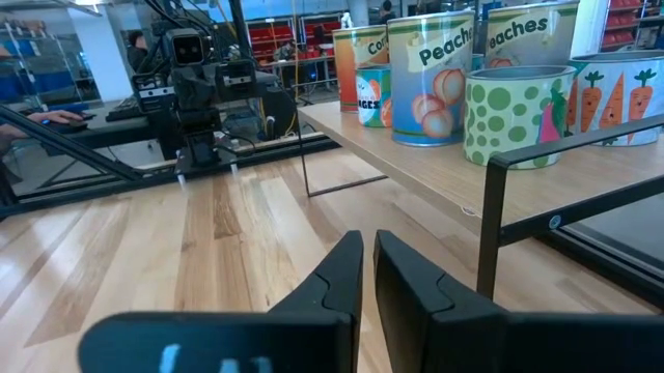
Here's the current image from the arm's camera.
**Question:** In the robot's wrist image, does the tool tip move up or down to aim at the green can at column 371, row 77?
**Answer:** up

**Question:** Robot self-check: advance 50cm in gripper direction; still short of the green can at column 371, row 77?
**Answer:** no

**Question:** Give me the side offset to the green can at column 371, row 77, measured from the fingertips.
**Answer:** right: 2.4cm

